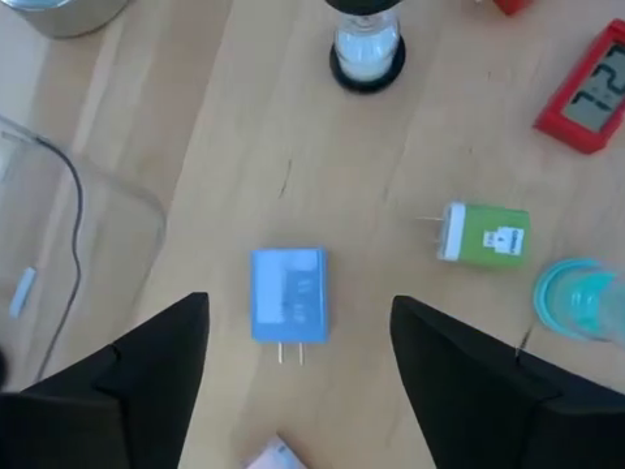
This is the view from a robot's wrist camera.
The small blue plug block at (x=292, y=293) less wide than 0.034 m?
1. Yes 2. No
2

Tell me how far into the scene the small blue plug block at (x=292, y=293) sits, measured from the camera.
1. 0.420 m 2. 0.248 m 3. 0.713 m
2

